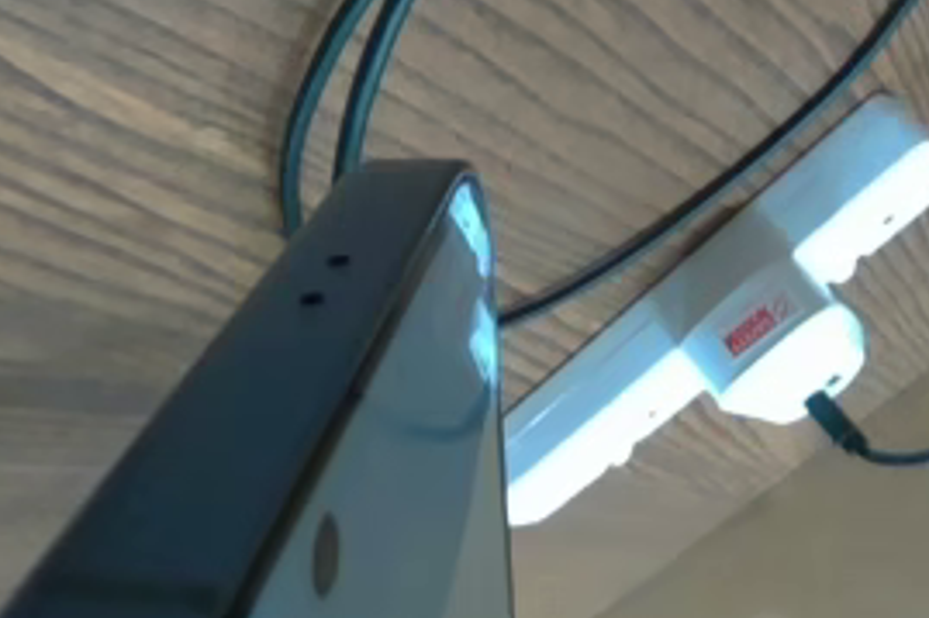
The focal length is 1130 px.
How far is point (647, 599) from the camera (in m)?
0.779
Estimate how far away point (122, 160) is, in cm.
22.1
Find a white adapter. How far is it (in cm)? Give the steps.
Position in the image: (740, 333)
Opposite edges: (671, 269), (801, 417)
Apparent size = sqrt((801 - 671)**2 + (417 - 269)**2) = 197 px
Physical size ~ 6.8 cm
Depth = focal length * physical size / apparent size = 1130 * 6.8 / 197 = 39.0 cm
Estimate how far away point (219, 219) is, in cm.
25.0
